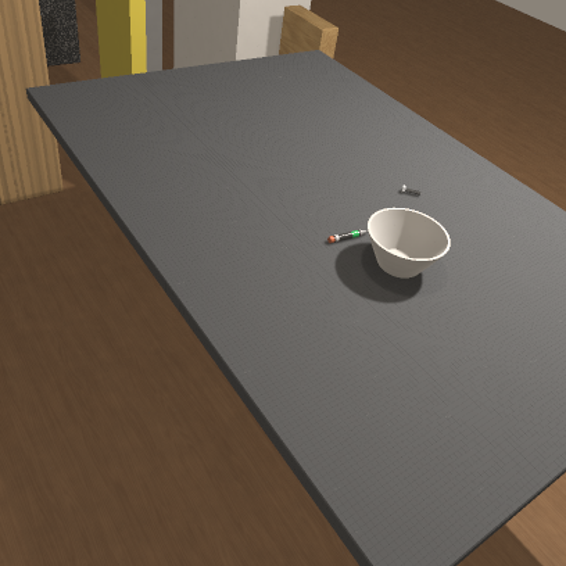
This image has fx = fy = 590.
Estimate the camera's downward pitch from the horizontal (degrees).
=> 43 degrees
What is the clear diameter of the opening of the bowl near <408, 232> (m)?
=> 0.148 m
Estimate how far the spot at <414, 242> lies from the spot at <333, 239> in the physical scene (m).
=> 0.160 m
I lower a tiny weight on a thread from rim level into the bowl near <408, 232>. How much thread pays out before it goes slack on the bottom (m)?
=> 0.073 m
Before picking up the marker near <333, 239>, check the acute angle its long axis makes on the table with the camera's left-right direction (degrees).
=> 27 degrees
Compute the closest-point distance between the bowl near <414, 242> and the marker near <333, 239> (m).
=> 0.043 m
